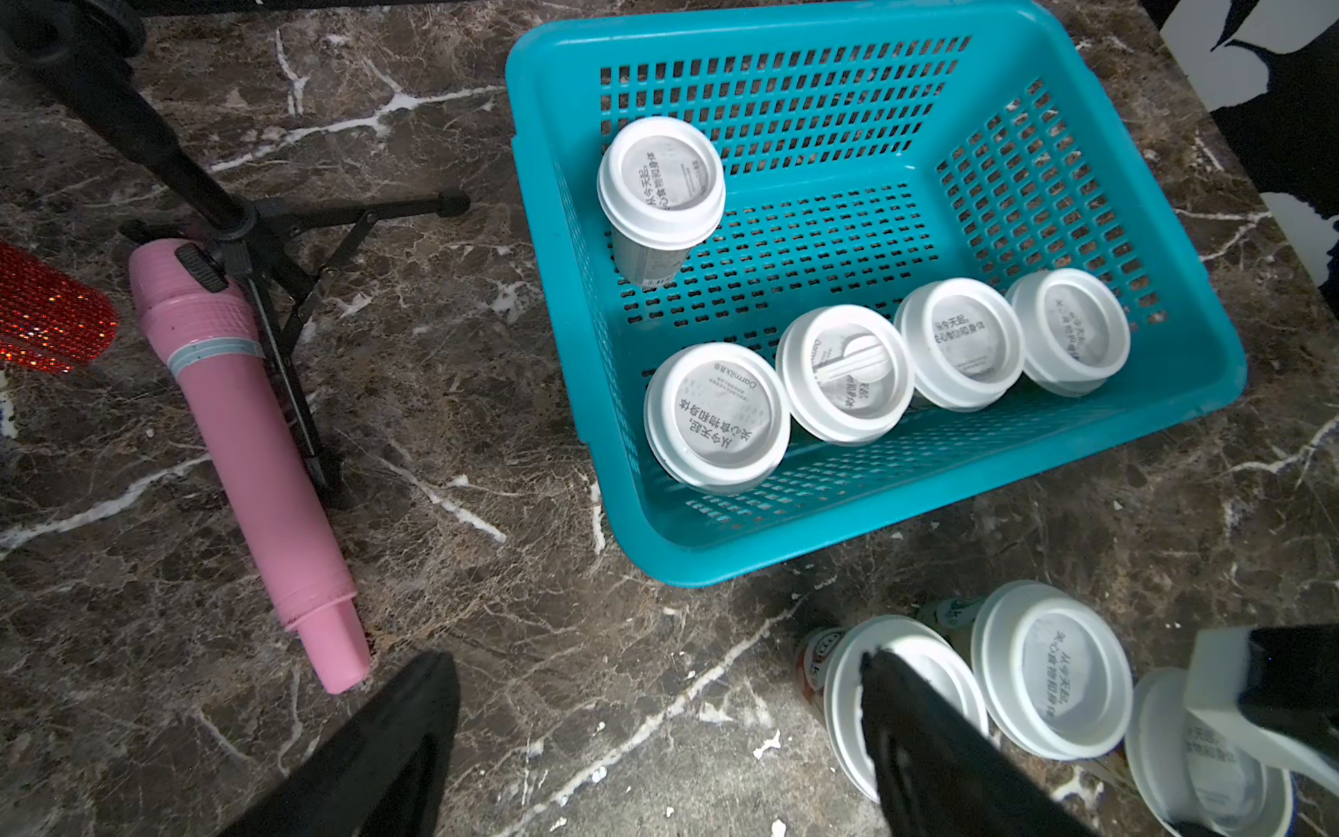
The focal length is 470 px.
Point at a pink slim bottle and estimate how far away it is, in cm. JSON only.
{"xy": [197, 326], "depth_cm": 23.3}
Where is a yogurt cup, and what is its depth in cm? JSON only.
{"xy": [662, 172], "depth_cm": 25.5}
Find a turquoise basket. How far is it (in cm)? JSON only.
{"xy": [918, 134], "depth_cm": 36.0}
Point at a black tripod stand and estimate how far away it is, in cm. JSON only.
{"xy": [244, 251], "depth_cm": 21.2}
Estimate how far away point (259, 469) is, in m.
0.230
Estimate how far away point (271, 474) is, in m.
0.231
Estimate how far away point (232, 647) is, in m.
0.236
